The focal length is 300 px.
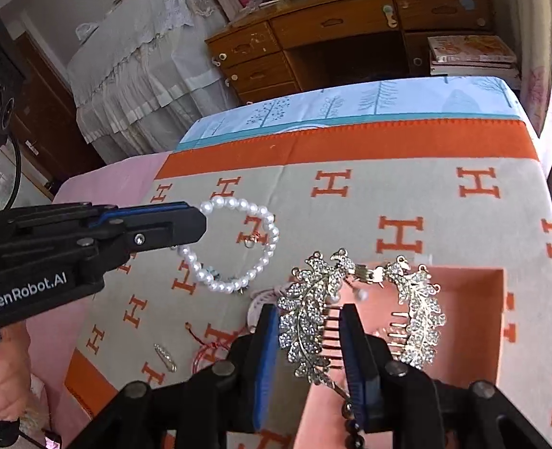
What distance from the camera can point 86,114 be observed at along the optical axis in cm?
183.5

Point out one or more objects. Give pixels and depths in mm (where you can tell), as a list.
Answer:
- pearl bracelet (235,248)
- rhinestone hair comb (322,318): 117 mm
- pink tray (490,337): 163 mm

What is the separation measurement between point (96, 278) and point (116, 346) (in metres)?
0.362

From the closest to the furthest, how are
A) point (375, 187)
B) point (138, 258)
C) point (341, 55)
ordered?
point (375, 187) → point (138, 258) → point (341, 55)

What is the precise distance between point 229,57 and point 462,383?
1.398 metres

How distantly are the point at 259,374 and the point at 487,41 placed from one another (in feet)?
3.239

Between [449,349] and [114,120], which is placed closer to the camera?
[449,349]

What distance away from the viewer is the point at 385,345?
0.087 metres

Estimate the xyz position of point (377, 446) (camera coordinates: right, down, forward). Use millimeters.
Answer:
(72, 167, 165)

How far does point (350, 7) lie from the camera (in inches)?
31.95

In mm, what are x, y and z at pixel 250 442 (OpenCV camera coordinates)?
(-29, 196, 214)

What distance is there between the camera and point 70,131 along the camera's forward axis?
8.613 ft

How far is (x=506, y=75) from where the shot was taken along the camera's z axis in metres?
0.531

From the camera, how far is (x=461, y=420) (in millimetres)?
53

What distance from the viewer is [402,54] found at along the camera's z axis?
1012 mm

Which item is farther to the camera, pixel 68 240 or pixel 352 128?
pixel 352 128

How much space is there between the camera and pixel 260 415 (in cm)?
6.8
